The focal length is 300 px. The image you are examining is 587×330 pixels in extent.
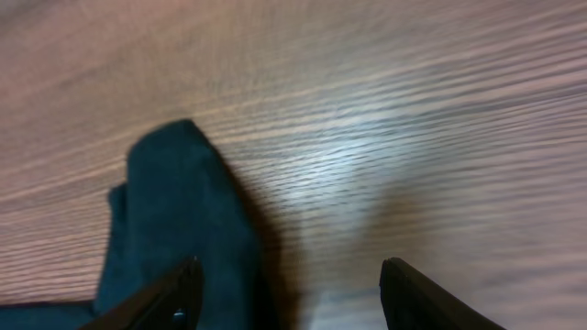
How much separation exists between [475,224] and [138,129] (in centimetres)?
22.6

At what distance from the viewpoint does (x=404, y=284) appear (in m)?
0.08

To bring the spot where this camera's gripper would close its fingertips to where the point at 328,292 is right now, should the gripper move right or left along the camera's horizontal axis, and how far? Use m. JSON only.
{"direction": "right", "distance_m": 0.023}

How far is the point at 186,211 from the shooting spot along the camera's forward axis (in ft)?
0.63

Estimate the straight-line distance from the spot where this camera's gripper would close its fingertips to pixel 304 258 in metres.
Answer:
0.09

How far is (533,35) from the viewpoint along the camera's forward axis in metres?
0.16

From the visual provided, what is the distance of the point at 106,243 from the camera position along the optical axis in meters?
0.22

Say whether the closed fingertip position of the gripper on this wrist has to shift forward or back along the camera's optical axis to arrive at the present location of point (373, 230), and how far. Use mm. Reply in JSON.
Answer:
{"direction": "forward", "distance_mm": 77}

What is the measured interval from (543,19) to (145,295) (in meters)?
0.22

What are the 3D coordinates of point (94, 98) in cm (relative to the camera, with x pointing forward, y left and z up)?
(23.1, 15.3, 5.1)

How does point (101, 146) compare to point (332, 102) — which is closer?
point (332, 102)

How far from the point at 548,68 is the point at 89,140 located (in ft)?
0.99

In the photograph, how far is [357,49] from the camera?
7.12 inches

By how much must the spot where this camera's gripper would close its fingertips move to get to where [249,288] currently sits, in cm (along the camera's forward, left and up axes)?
(7.9, 2.4, -3.8)

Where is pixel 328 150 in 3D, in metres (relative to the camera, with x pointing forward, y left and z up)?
(0.181, -0.023, 0.008)

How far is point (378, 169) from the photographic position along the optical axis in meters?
0.17

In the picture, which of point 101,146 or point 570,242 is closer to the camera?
point 570,242

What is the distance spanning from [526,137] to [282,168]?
13.5cm

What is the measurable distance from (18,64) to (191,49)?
0.557 feet

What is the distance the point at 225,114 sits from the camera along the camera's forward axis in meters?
0.20

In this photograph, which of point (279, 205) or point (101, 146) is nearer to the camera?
point (279, 205)

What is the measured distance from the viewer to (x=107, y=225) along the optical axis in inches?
8.65

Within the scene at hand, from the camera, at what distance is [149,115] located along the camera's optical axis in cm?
21.6

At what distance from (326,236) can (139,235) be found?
0.407 ft

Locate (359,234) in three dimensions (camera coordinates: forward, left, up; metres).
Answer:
(0.173, -0.040, -0.041)
